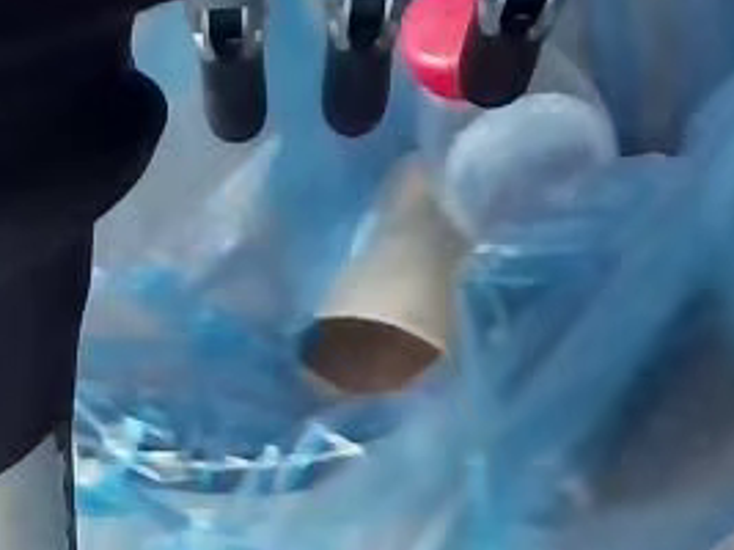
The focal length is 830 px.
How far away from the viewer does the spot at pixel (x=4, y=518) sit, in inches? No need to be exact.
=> 3
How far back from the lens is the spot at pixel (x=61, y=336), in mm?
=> 68
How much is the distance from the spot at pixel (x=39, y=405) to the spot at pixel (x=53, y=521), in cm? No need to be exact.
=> 2
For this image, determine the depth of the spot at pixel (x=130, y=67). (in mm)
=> 62
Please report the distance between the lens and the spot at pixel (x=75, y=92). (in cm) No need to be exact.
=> 6
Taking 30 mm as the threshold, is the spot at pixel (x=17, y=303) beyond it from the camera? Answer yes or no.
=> Yes
